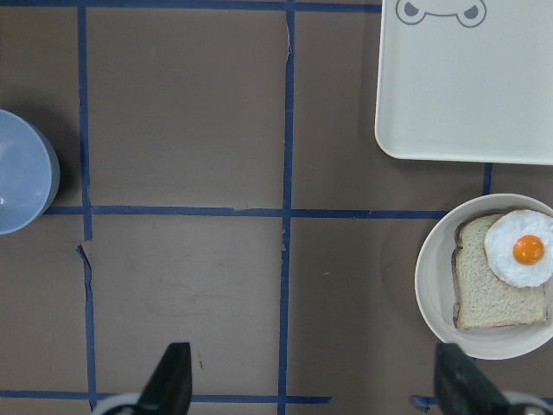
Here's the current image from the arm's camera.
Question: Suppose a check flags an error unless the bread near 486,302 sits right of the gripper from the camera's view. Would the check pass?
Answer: yes

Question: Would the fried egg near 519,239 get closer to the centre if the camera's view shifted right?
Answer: yes

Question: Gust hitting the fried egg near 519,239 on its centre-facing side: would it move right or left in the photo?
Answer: right

